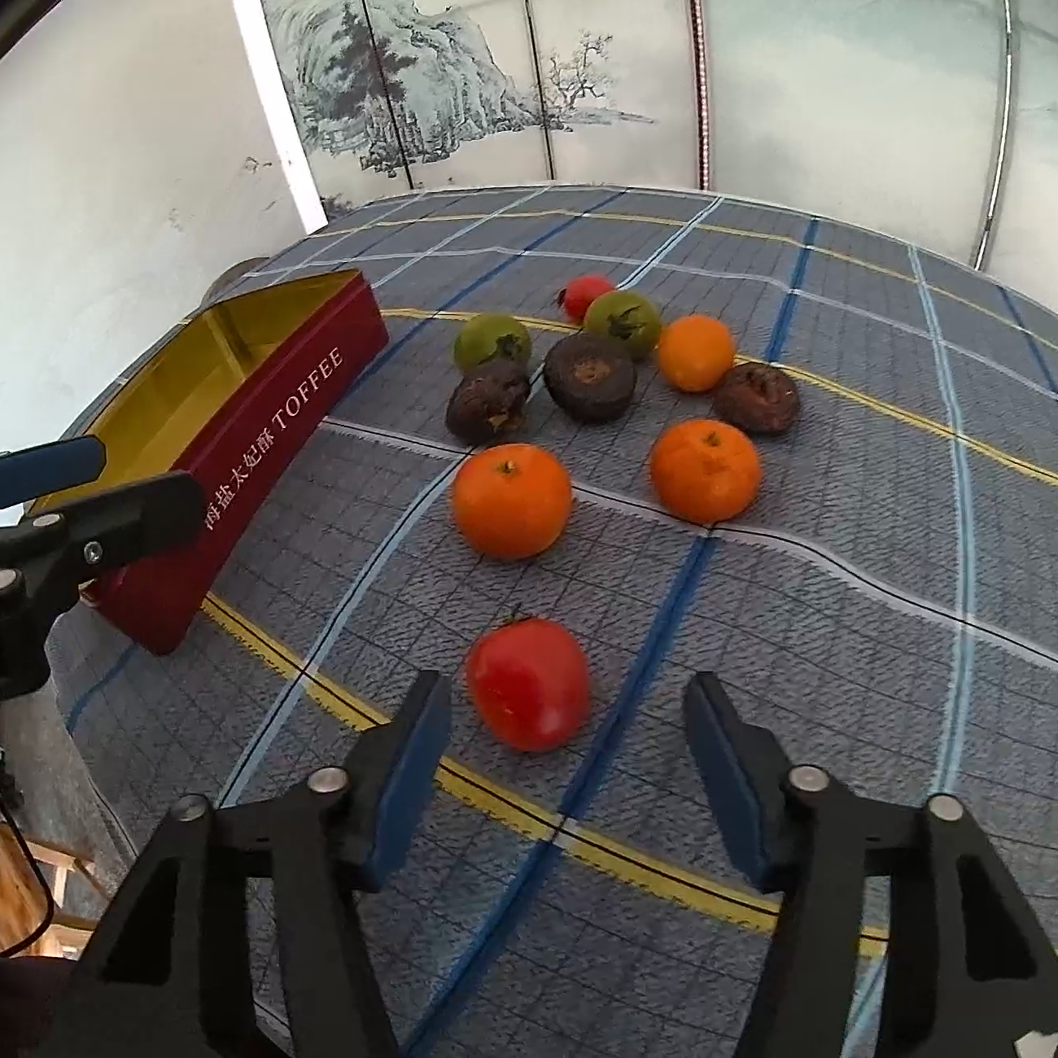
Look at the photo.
A gripper closing on the red tomato located at 526,674 needs an opening of about 3.1cm.
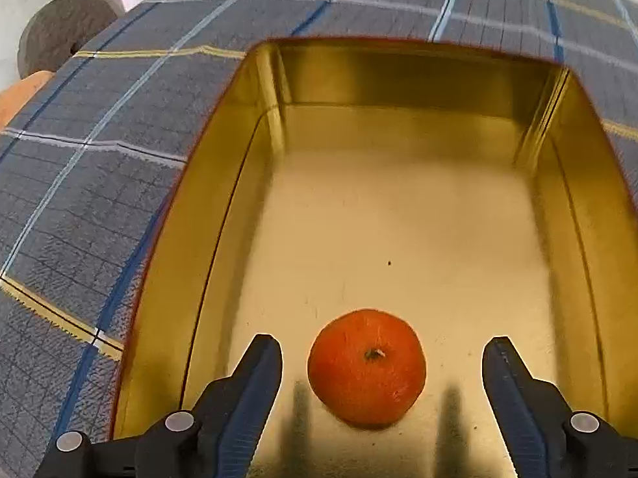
A gripper closing on the orange located at 365,365 needs an opening of about 3.9cm.
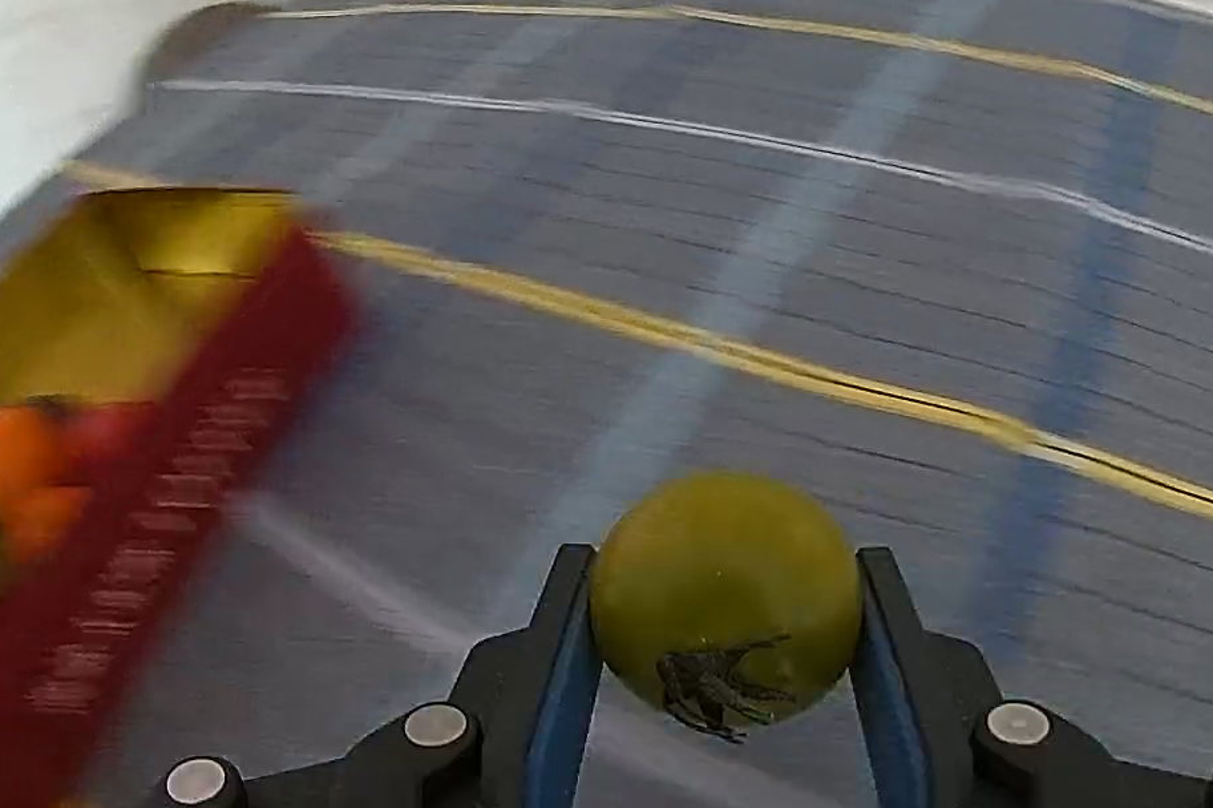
A gripper closing on the green fruit located at 724,594 needs an opening of about 3.5cm.
